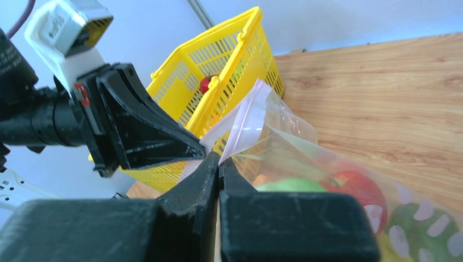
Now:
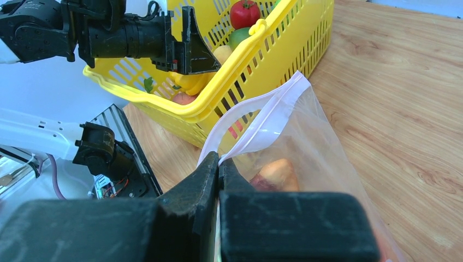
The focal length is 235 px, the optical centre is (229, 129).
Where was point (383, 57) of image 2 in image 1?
[326, 84]
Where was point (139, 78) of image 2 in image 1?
hidden
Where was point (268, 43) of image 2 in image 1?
[227, 93]
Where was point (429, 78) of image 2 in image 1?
[364, 87]
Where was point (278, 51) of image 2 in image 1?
[238, 96]
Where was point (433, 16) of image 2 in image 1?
[350, 47]
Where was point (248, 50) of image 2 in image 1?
[210, 99]
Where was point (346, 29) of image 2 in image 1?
[294, 74]
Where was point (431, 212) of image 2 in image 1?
[404, 182]
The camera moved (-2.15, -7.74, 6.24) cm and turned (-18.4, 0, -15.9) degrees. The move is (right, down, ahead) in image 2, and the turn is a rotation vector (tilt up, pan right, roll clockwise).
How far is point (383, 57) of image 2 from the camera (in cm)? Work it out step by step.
Match in image 1: (326, 84)
Lens distortion: small
Without the rotation = (326, 84) rotated by (18.4, 0, 15.9) degrees = (357, 32)
Parallax in x = 357 - 383 = -26 px
Pixels from centre = 357 - 229 = 128 px
Depth = (focal length × move right - pixels from centre × move ahead) / parallax = (235 × (-2.15) - 128 × 6.24) / (-26) = (-505.25 - 798.72) / (-26) = -1303.97 / (-26) = 50.2 cm
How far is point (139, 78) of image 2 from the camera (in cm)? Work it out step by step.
Match in image 1: hidden, so can't triangulate
Depth ≈ 50.0 cm
